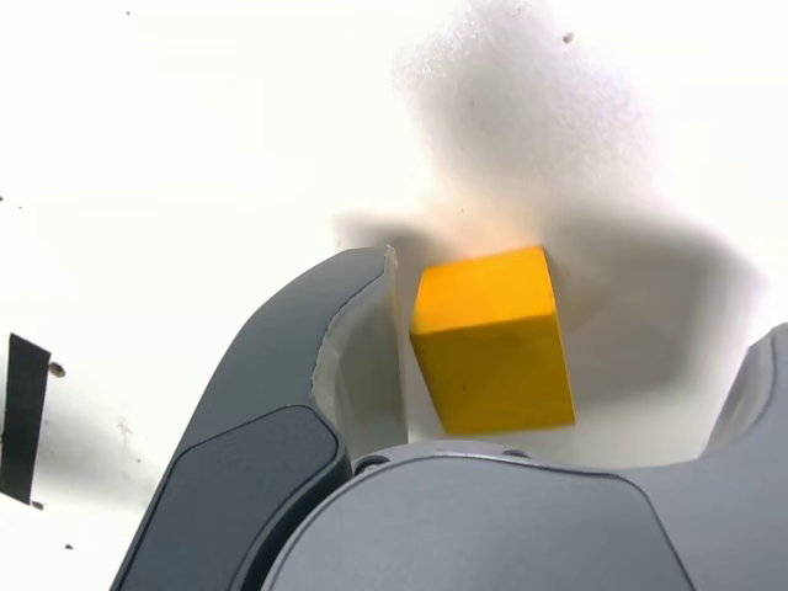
More than 7 cm wide: is that true of the yellow cube? Return JSON. -> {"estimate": false}
What's the overall length of the yellow cube? Use cm. Return JSON. -> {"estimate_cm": 5.4}
I want to know how far the yellow cube is from the camera. Use cm. Return JSON. -> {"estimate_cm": 12.3}
